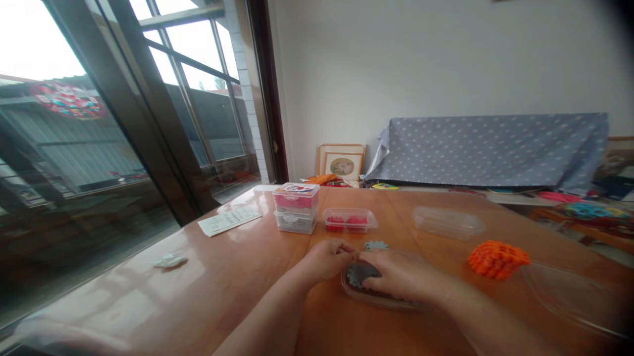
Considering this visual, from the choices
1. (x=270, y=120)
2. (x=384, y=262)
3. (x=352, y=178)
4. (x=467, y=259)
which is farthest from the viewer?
(x=352, y=178)

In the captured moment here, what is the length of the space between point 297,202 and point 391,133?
117.3 cm

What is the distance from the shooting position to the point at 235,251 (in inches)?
17.25

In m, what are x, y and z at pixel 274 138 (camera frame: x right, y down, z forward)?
(-0.396, -0.527, 1.431)

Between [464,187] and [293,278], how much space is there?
198.8 cm

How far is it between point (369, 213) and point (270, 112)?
1.34 metres

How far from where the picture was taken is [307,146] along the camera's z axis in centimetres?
174.3

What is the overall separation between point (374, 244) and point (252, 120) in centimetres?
154.2

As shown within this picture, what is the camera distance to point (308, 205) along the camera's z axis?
44.2cm

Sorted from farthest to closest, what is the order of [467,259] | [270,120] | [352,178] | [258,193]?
[352,178] → [270,120] → [258,193] → [467,259]

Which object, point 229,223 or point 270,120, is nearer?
point 229,223

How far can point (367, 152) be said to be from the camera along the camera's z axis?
62.45 inches

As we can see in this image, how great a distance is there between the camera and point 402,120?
1204 mm

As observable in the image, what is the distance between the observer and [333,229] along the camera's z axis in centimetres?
49.2

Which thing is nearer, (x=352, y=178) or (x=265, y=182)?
(x=352, y=178)

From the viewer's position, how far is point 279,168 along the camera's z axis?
1.59 meters

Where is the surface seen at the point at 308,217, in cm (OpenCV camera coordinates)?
(-2.8, 13.6, 46.1)

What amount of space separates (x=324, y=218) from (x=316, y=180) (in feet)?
3.52

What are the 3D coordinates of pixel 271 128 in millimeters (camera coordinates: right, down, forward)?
(-416, -631, 1394)

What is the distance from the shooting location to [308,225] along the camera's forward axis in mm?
473

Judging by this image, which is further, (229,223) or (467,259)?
(229,223)

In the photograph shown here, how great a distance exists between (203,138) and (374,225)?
9.467ft

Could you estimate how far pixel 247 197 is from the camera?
80.9cm
